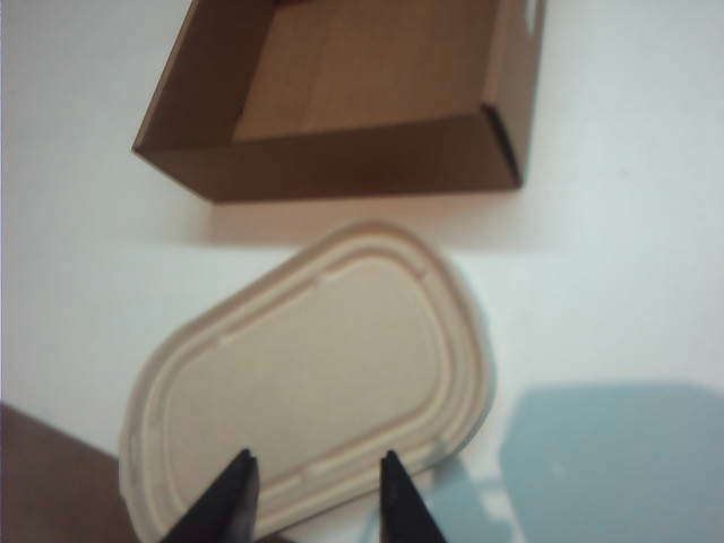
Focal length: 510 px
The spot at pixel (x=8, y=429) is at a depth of 13.9 in.
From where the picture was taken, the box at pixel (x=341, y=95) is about 12.7 in away.
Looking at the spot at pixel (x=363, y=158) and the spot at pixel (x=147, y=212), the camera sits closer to the spot at pixel (x=363, y=158).
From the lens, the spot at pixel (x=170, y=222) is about 14.1 in away.
